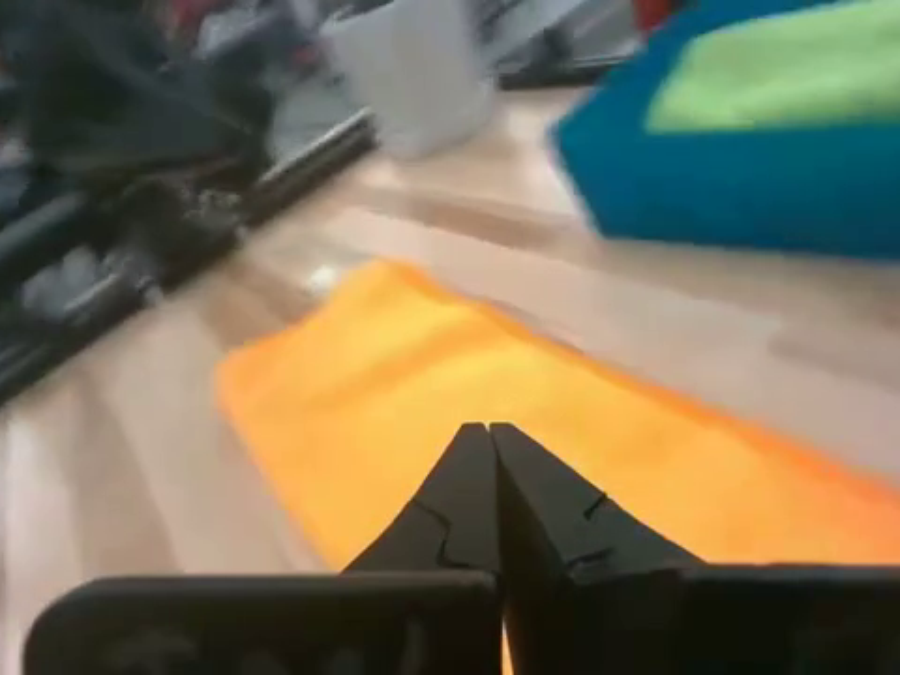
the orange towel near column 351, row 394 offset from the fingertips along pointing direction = 216 millimetres
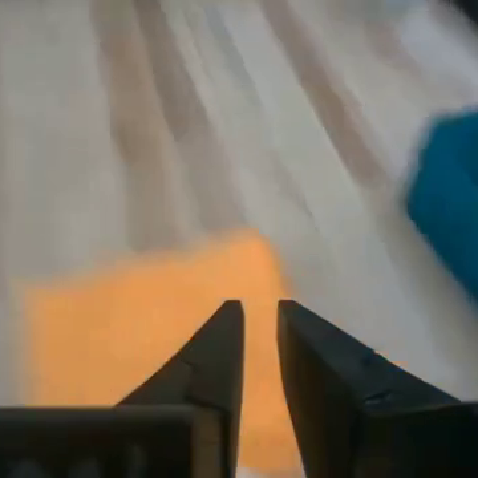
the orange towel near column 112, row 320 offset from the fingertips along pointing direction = 138 millimetres
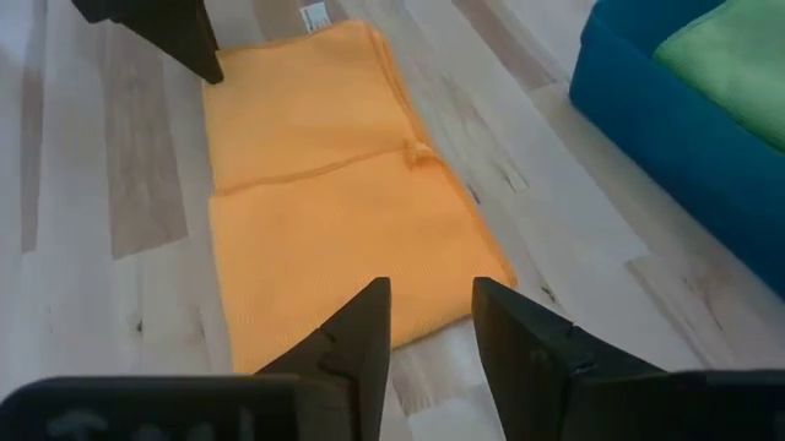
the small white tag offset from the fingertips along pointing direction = 300 millimetres
